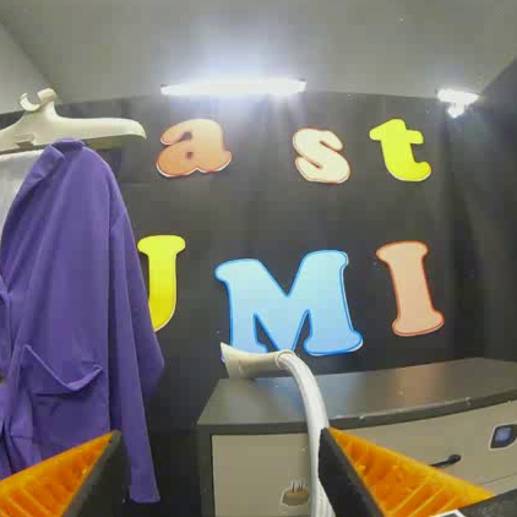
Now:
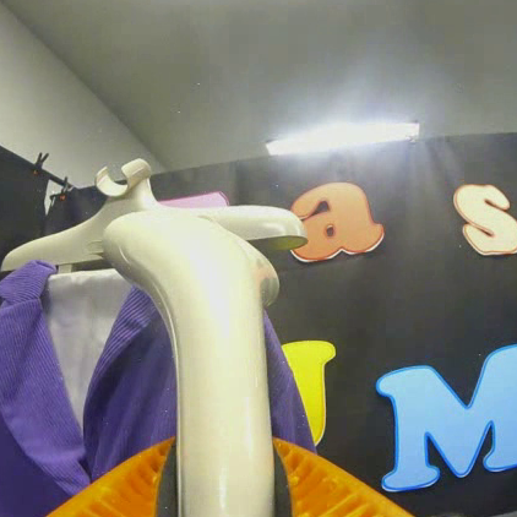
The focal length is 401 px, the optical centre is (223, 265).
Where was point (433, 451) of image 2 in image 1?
[260, 331]
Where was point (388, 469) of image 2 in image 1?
[226, 342]
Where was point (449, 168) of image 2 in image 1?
[295, 115]
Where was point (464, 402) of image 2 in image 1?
[285, 291]
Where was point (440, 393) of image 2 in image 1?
[265, 282]
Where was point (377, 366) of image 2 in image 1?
[217, 258]
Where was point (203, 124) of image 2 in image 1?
[104, 67]
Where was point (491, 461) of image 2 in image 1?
[310, 345]
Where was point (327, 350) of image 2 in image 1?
[178, 243]
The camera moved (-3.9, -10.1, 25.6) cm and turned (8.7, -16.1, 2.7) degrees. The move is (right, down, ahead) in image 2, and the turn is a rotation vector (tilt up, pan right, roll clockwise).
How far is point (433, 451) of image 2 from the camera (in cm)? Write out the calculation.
In image 1: (260, 331)
Lens distortion: too large to triangulate
Depth ≈ 61.6 cm
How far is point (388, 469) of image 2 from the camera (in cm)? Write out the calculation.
In image 1: (226, 342)
Lens distortion: too large to triangulate
Depth ≈ 63.1 cm
